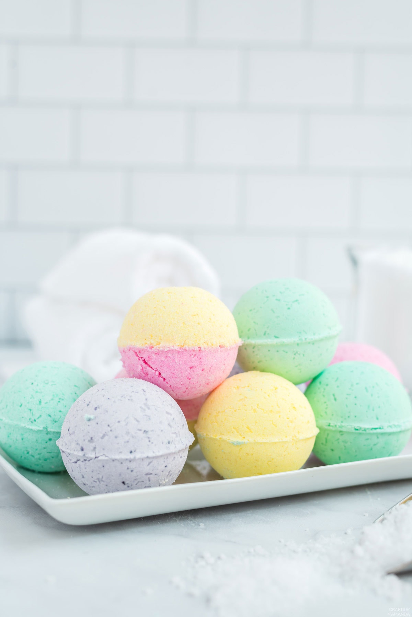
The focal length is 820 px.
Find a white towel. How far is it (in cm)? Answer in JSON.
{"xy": [105, 294], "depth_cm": 73.3}
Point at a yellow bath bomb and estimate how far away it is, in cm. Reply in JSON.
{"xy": [255, 426], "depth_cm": 43.4}
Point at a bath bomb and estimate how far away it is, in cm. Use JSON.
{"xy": [124, 437], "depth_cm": 40.1}
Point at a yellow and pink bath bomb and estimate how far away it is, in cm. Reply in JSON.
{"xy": [179, 341], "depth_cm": 43.4}
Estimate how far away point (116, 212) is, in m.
1.02
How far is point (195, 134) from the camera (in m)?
1.01
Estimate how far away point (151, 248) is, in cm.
71.4
